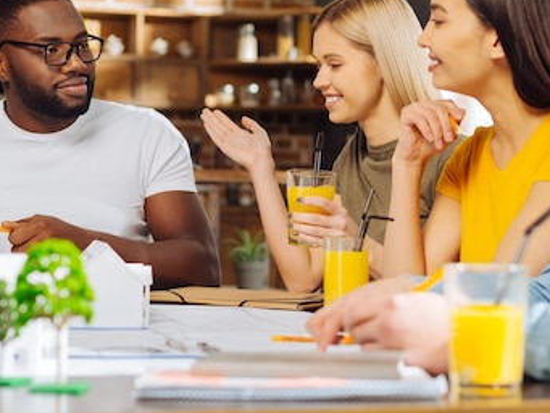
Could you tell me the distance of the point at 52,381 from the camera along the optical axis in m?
1.35

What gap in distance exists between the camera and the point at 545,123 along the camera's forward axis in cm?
221

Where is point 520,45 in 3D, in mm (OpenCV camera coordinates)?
(409, -268, 2193)

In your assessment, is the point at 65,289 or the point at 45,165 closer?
the point at 65,289

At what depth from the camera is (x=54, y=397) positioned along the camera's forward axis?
1265mm

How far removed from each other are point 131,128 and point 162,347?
152cm

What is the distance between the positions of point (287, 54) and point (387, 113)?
6182mm

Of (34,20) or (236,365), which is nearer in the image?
(236,365)

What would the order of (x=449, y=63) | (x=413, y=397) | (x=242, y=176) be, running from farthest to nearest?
(x=242, y=176) → (x=449, y=63) → (x=413, y=397)

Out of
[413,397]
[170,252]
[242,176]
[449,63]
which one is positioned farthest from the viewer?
[242,176]

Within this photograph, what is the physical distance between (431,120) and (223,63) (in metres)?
6.97

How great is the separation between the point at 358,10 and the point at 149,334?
4.23 feet

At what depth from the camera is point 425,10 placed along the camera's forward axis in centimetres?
824

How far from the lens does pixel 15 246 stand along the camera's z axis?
8.38 ft

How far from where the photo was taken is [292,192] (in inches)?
93.0

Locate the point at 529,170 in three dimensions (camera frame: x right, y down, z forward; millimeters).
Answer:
(426, -61, 2202)

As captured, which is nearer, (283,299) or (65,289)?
(65,289)

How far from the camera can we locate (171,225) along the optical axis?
3069 millimetres

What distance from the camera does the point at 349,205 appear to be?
3.05 m

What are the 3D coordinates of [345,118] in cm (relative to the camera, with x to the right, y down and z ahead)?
(16, -20, 297)

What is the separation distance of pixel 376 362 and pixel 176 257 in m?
1.62

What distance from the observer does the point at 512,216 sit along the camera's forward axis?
7.33 feet

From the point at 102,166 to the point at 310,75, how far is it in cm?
620
